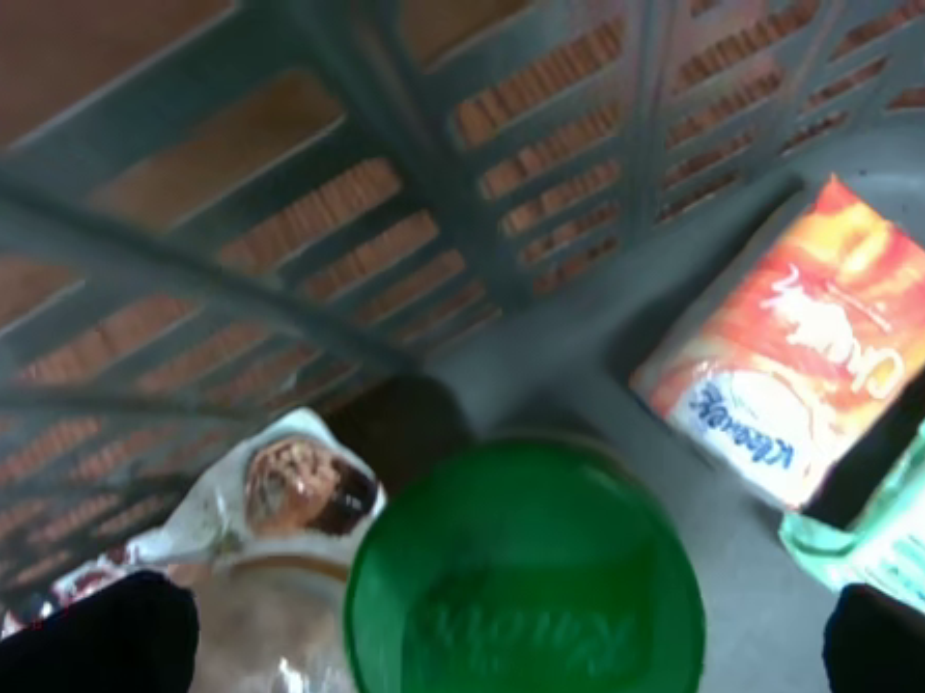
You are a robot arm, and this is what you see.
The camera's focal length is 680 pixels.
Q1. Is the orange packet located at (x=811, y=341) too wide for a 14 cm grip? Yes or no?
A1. No

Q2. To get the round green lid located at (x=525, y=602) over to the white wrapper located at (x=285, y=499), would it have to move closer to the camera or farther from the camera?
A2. farther

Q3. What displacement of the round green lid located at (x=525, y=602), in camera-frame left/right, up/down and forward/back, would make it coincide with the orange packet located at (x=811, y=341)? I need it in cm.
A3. right by 7.3; up by 4.9; forward by 4.8

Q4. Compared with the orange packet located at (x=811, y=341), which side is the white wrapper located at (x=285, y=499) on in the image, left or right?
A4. left

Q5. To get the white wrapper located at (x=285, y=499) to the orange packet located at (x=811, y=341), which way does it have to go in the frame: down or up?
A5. up

